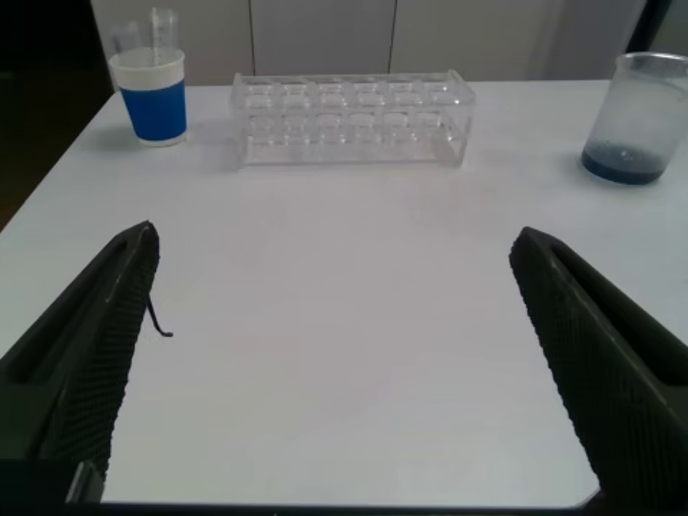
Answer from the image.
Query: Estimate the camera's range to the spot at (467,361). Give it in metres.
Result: 0.310
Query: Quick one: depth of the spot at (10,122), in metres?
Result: 2.180
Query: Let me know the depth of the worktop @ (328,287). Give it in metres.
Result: 0.352
